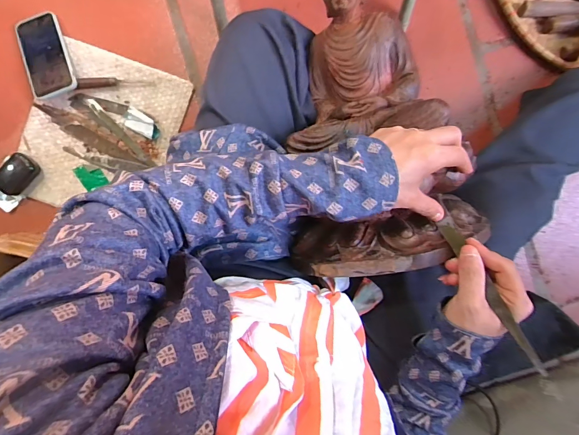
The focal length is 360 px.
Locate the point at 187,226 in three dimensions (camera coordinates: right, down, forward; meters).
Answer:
(-0.089, 0.008, 0.311)

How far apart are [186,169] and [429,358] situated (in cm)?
31.8

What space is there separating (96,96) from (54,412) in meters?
0.655

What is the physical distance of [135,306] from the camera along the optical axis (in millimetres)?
235

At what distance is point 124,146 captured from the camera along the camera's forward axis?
0.669 m

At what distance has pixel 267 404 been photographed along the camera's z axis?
0.230 m

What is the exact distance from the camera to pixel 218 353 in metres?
0.219

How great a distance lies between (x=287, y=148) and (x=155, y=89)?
35.3 cm

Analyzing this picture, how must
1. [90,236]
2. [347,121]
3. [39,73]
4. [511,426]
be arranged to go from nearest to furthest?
[90,236] → [347,121] → [511,426] → [39,73]

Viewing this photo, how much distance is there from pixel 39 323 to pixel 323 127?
1.162ft

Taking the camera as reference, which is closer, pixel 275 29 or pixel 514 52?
pixel 275 29

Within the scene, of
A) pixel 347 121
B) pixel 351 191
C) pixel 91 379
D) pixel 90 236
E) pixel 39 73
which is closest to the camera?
pixel 91 379

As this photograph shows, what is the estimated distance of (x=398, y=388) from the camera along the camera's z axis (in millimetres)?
406

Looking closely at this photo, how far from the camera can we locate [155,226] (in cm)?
30.0

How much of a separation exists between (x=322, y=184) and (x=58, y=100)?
616 millimetres

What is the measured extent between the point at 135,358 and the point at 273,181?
0.168 metres

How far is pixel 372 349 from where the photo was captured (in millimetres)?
438

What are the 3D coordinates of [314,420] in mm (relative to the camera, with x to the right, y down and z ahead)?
(18, 146, 257)

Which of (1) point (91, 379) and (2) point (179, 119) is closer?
(1) point (91, 379)

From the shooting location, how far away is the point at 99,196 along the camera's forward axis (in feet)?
0.935

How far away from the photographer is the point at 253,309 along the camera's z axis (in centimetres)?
29.1

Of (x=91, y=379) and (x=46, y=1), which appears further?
(x=46, y=1)

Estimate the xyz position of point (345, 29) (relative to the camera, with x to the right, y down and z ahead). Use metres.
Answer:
(0.071, -0.239, 0.453)
